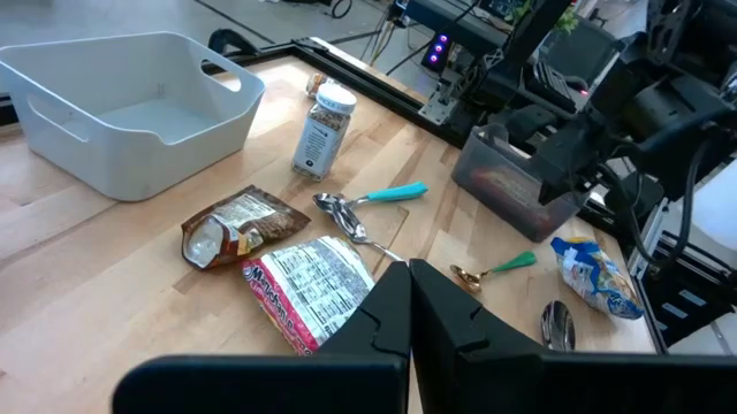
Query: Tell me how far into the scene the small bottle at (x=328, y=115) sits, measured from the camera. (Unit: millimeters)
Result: 409mm.
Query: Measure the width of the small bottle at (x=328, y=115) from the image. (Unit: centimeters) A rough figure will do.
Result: 4cm.
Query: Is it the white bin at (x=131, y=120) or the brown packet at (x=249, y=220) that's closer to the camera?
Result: The brown packet.
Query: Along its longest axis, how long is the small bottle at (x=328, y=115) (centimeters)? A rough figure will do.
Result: 11cm.
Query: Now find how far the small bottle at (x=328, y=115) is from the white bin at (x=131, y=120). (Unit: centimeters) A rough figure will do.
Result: 22cm.
